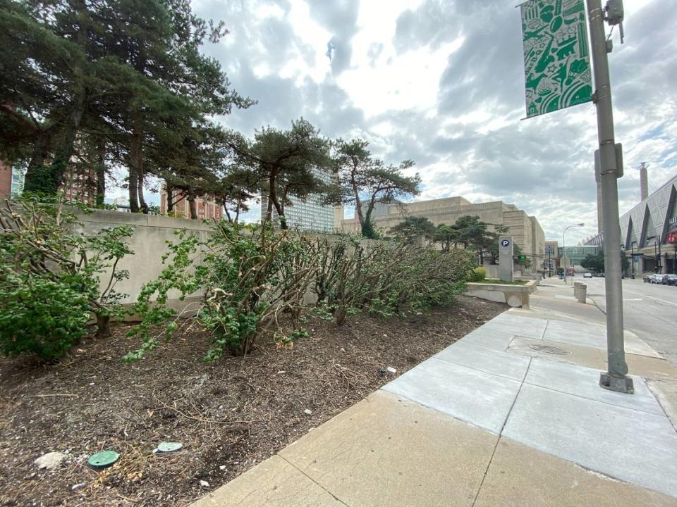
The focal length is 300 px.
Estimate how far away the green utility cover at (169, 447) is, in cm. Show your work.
Edges: (157, 447), (182, 447)
Real span ≈ 17.3 cm
Span in pixels = 182 − 157 = 25 px
Distance from the camera = focal length × real span / span in pixels = 300 × 17.3 / 25 = 207.6 cm
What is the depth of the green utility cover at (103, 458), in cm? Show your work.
Edges: (87, 464), (119, 454)
Real span ≈ 21.3 cm
Span in pixels = √((119 − 87)² + (464 − 454)²) = 34 px
Distance from the camera = focal length × real span / span in pixels = 300 × 21.3 / 34 = 187.9 cm
